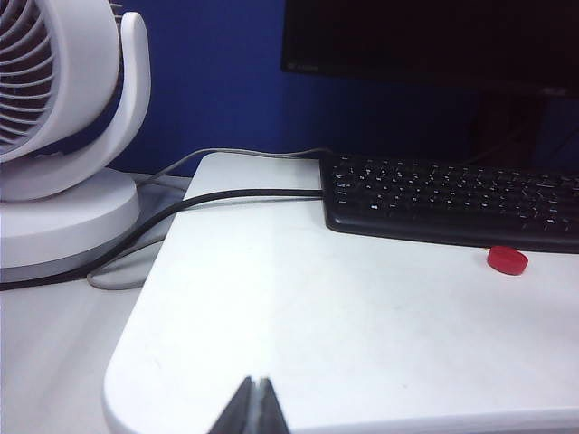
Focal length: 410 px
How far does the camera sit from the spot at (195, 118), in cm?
60.1 centimetres.
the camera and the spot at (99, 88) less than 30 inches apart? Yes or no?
Yes.
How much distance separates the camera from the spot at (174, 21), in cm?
54.3 centimetres.
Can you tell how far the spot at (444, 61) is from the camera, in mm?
447 millimetres.
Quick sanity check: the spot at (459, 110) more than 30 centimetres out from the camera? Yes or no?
Yes.
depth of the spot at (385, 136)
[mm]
620 millimetres.
